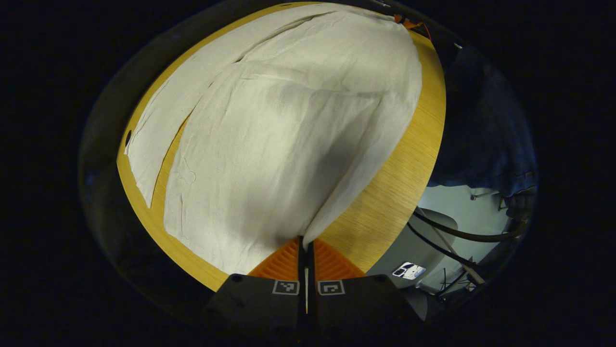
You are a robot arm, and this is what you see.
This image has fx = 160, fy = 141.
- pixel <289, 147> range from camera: 5.1 inches
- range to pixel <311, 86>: 5.0 inches
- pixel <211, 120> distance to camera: 5.5 inches
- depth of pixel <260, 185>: 5.3 inches
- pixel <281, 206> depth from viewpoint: 5.2 inches
